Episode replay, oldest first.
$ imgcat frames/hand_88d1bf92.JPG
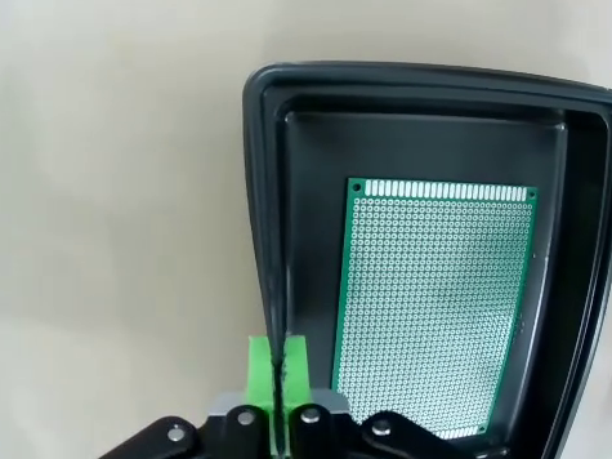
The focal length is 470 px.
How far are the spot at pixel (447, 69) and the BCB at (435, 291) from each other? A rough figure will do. They're about 8 centimeters apart.
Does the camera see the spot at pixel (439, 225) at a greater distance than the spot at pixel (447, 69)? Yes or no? Yes.
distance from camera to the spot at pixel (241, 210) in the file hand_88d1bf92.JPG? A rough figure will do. 16 centimeters or so.
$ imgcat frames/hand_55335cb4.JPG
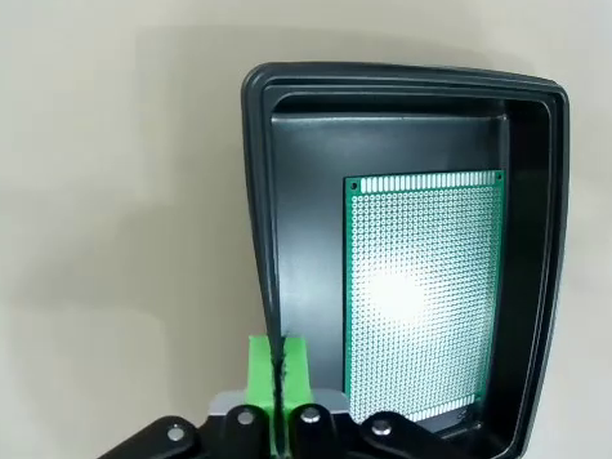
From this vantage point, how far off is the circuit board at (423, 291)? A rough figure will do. 18 centimeters.
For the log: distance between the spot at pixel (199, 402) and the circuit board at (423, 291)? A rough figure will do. Best guess: 11 centimeters.
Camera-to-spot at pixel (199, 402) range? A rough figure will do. 20 centimeters or so.
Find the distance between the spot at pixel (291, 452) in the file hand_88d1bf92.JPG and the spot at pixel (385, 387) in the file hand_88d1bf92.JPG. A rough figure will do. roughly 10 centimeters
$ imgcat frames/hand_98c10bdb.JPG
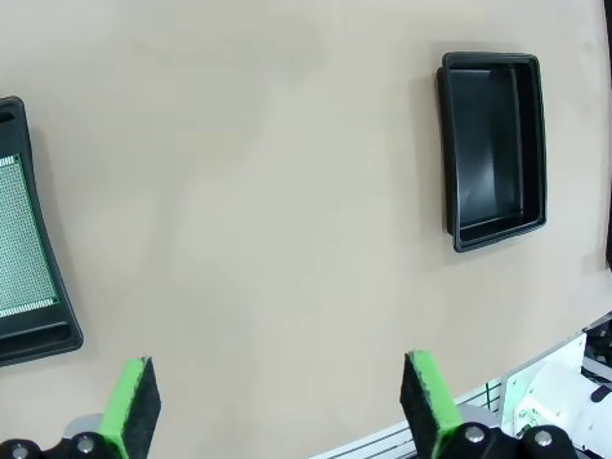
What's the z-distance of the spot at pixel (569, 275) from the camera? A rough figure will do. Roughly 57 centimeters from the viewpoint.
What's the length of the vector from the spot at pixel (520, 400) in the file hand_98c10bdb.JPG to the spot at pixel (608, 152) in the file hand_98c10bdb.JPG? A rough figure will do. I'd say 48 centimeters.
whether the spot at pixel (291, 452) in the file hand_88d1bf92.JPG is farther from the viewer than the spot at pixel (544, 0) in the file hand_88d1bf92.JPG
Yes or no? No.
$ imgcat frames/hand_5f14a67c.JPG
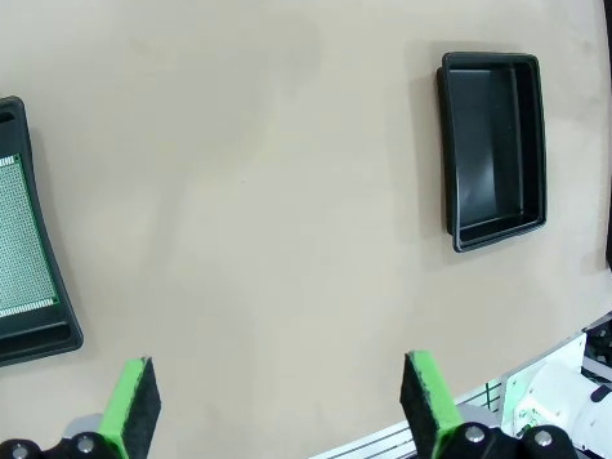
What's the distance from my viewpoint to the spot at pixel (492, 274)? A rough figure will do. Somewhere near 50 centimeters.
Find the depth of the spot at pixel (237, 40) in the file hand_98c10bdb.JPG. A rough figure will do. 35 centimeters.
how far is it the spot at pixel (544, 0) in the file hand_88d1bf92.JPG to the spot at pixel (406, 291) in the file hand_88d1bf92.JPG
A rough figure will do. roughly 13 centimeters
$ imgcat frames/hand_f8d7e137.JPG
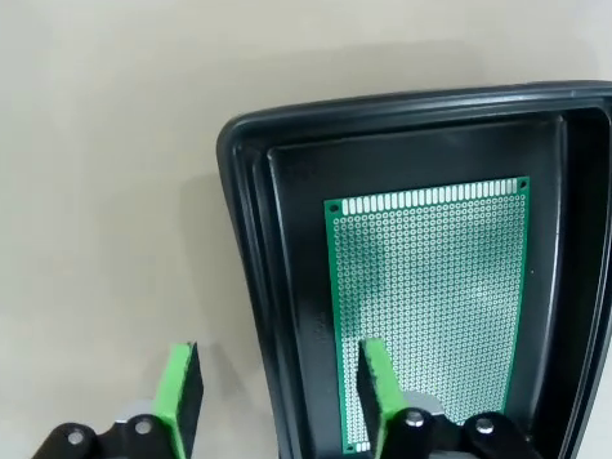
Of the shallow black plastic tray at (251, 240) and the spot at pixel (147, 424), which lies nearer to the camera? I'd say the spot at pixel (147, 424).
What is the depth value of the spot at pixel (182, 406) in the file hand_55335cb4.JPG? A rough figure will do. 19 centimeters.
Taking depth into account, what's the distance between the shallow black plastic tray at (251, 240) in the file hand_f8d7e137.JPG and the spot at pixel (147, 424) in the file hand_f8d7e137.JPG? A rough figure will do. The distance is about 6 centimeters.
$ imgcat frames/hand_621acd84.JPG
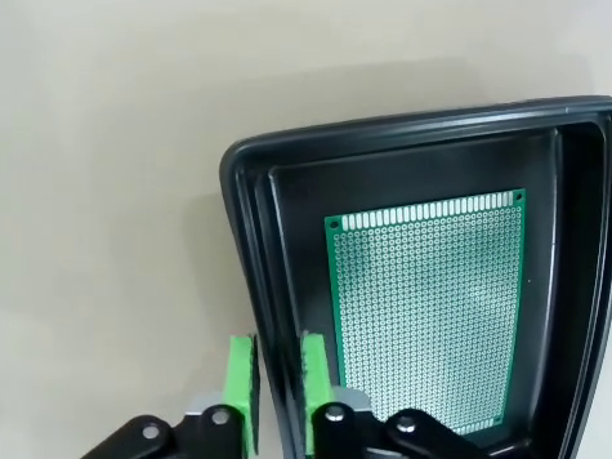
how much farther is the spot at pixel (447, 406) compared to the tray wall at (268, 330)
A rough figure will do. By about 7 centimeters.
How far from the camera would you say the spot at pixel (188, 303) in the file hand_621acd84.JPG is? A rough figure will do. I'd estimate 17 centimeters.
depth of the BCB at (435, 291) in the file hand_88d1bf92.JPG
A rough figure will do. Its depth is about 17 centimeters.
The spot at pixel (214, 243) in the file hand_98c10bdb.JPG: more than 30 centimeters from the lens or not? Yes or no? Yes.
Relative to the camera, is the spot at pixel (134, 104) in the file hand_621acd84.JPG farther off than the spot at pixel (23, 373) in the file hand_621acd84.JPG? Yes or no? No.
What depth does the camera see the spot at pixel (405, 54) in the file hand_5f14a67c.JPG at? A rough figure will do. The camera is 41 centimeters from the spot at pixel (405, 54) in the file hand_5f14a67c.JPG.
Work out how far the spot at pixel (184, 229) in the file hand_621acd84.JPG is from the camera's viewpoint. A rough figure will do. It's about 16 centimeters away.
